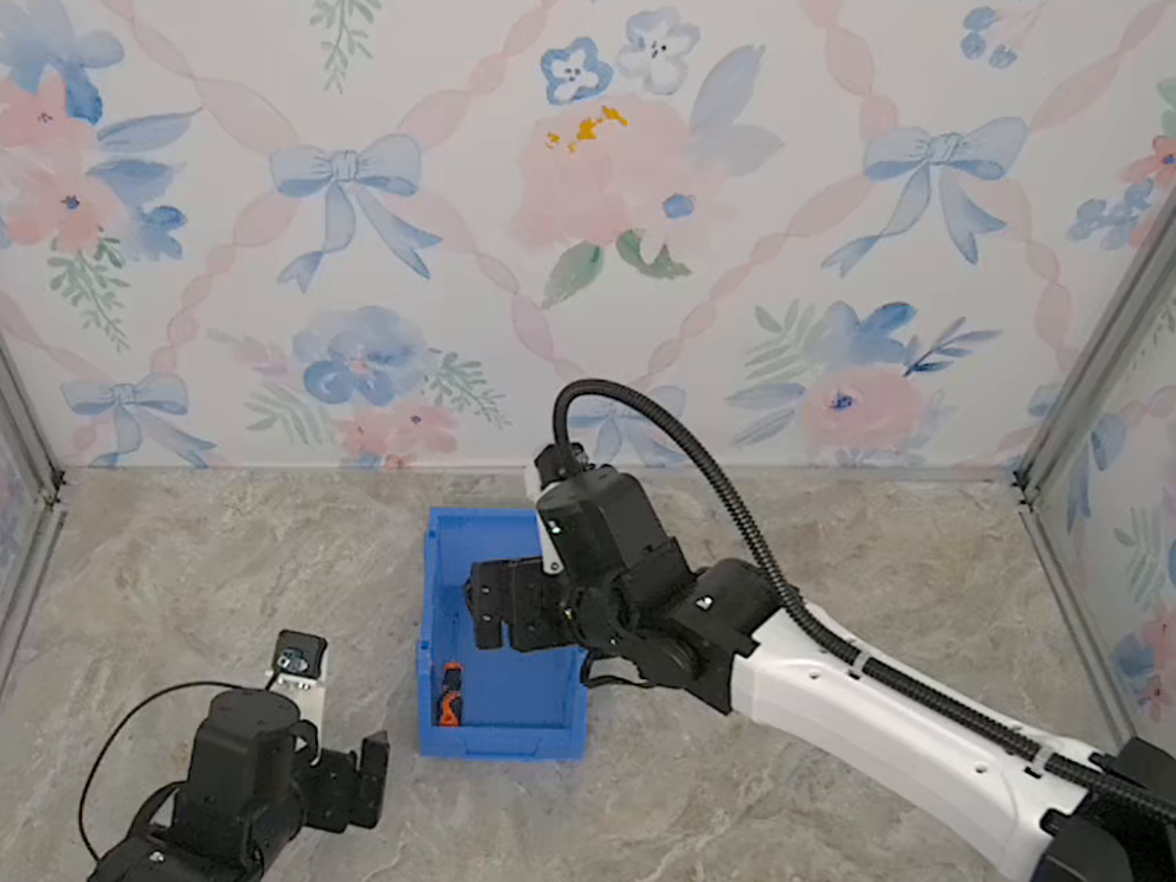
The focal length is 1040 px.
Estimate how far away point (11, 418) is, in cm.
116.6
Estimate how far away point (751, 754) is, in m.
1.00
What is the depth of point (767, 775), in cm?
98.4
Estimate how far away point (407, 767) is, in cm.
98.6
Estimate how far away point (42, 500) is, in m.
1.27
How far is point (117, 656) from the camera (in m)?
1.07
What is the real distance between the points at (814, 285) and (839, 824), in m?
0.54
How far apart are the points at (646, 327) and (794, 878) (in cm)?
57.5
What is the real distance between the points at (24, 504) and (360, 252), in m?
0.53
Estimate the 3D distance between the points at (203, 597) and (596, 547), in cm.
59.8
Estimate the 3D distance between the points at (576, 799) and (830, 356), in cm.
56.3
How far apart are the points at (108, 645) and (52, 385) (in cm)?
31.3
